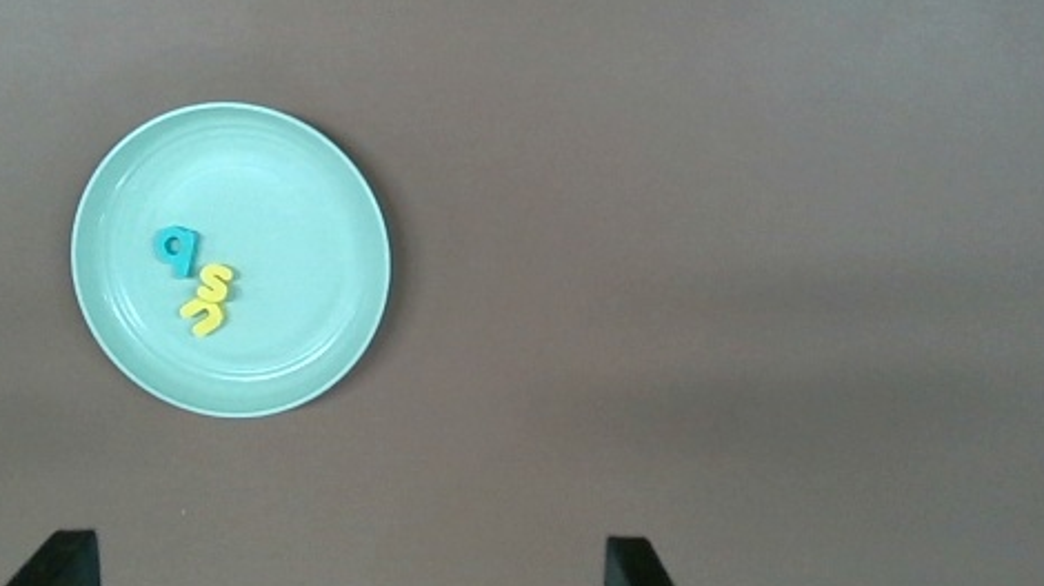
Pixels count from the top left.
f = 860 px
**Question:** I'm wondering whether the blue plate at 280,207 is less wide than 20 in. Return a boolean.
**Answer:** true

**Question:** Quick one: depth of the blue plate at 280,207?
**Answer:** It's 545 mm away.

